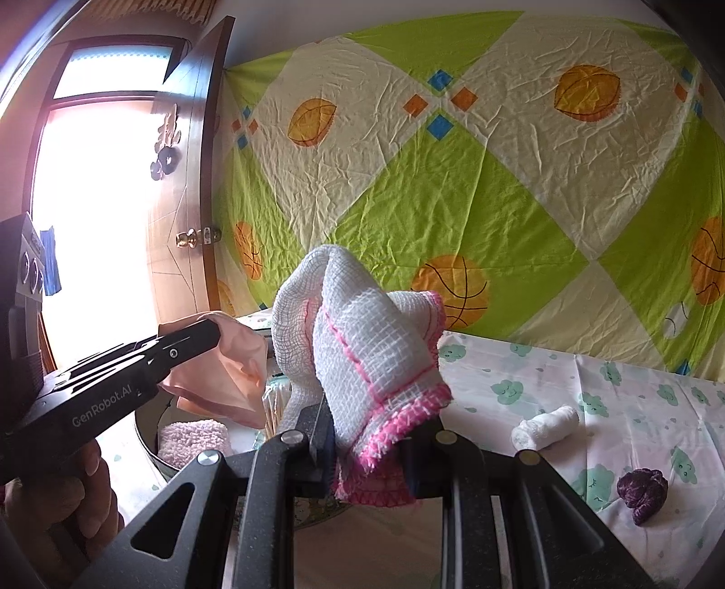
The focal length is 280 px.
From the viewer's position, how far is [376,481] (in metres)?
0.088

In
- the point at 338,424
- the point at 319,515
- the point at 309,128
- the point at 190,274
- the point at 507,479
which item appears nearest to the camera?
the point at 507,479

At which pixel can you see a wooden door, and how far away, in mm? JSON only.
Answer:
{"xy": [181, 226], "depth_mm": 808}

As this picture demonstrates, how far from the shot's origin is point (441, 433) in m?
0.080

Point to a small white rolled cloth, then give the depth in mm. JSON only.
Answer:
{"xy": [545, 425], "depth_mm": 207}

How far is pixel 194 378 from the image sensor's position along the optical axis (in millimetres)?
149

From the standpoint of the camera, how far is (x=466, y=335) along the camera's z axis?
1.585 feet

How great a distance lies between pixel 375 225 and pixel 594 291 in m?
0.411

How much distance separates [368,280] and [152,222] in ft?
4.684

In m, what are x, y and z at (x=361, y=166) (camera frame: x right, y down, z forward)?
(-0.008, -0.277, 0.478)

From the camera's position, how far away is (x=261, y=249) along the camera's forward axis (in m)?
0.693

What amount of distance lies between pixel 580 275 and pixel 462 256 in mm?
206

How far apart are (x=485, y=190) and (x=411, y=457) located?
1.391 ft

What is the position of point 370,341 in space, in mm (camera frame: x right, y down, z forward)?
(1, 8, 76)

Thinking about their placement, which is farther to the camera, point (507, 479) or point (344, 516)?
point (344, 516)

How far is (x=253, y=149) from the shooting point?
61.6 cm

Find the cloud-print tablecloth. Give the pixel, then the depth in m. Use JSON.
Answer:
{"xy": [588, 389], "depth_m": 0.285}

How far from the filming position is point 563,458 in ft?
0.623

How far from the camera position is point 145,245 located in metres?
1.114

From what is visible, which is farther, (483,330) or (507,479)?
(483,330)

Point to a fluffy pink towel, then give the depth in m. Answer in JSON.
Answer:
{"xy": [192, 437], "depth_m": 0.186}
